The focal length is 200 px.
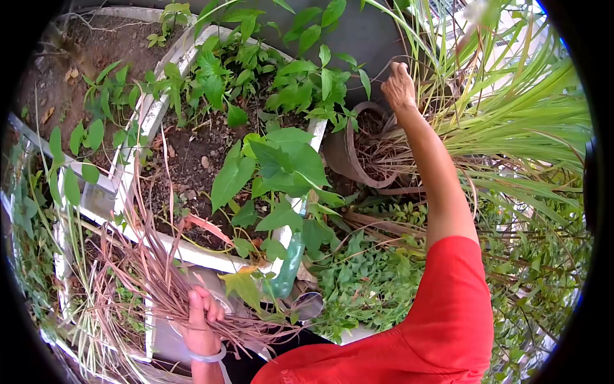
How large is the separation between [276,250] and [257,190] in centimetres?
12.5

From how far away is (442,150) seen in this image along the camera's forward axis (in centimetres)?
24.3

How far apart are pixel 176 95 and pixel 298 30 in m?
0.291

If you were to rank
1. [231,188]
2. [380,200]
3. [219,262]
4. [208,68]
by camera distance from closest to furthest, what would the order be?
[208,68] → [231,188] → [219,262] → [380,200]

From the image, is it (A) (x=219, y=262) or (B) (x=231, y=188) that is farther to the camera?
(A) (x=219, y=262)

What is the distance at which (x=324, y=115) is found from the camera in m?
0.440

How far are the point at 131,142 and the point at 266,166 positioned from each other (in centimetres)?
32.9

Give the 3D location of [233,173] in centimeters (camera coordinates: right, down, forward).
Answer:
(-11.1, -2.3, 31.2)

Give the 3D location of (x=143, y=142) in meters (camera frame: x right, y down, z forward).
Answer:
(-0.316, -0.091, 0.294)

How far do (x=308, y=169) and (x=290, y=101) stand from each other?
0.539 feet

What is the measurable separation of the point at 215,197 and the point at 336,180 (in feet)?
1.937

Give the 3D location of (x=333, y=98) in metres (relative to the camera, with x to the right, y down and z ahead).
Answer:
(0.076, -0.201, 0.406)

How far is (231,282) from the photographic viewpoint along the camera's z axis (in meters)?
0.334

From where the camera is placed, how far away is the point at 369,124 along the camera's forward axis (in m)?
0.591

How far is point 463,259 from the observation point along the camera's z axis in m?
0.148

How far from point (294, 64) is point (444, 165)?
284mm

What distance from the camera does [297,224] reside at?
27.8cm

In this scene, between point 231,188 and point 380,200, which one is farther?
point 380,200

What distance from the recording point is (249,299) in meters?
0.320

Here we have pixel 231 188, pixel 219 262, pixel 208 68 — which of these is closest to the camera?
pixel 208 68

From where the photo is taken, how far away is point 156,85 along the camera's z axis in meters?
0.286

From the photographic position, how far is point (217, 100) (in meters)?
0.230
